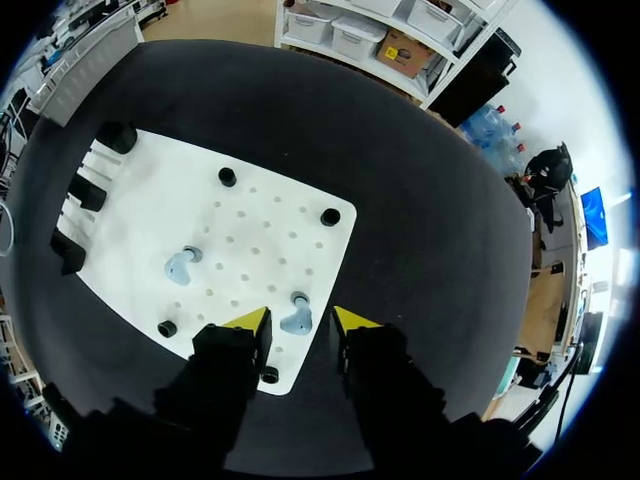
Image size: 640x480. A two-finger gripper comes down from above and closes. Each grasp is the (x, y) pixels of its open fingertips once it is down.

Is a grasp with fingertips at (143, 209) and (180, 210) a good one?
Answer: No

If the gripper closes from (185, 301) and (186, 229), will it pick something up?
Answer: Yes

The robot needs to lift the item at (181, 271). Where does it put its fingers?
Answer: [[156, 266], [226, 264]]

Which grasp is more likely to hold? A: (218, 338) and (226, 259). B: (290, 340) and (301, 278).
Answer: B

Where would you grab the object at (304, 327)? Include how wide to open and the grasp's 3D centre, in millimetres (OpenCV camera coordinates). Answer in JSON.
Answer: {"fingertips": [[276, 292], [318, 328]], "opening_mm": 38, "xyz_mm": [-6, 50, 131]}

